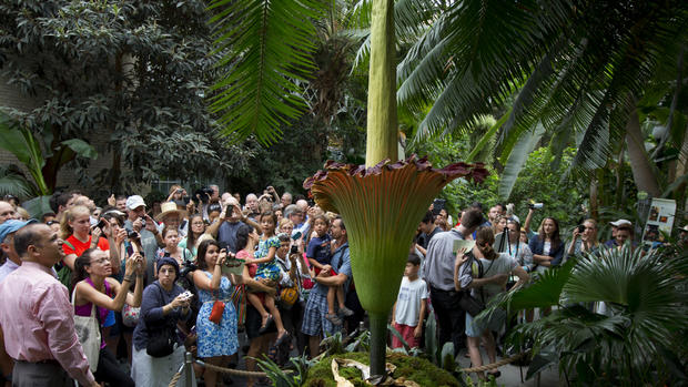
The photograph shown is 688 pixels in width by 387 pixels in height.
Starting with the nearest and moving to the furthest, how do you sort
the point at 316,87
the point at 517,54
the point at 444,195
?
the point at 517,54 < the point at 444,195 < the point at 316,87

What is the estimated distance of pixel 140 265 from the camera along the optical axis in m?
3.75

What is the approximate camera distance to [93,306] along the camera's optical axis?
12.2 feet

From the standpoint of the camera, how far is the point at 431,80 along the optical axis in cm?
438

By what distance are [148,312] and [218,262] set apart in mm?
761

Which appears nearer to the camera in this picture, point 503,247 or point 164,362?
point 164,362

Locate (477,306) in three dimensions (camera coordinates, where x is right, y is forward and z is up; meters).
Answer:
(1.40, 5.10, -1.19)

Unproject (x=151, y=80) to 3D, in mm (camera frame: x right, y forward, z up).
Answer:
(-4418, 11164, 2598)

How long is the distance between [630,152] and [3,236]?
25.6 ft

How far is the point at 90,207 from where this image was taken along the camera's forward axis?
19.8 feet

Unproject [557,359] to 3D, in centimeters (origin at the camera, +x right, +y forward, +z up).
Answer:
(141, 321, -110)

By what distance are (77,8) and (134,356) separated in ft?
25.1

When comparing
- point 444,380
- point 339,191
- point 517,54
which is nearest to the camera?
point 339,191

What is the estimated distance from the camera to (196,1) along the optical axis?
34.0 feet

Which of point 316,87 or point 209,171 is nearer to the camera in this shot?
point 209,171

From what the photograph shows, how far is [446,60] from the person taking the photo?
14.4ft

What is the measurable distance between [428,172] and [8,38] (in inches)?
418

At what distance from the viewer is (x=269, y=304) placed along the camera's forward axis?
17.0 ft

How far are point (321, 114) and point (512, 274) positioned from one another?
10.5m

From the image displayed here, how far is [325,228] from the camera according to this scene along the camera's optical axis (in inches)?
224

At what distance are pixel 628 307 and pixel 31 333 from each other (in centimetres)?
380

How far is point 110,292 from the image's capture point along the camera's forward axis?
13.1ft

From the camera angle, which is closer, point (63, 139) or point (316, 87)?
point (63, 139)
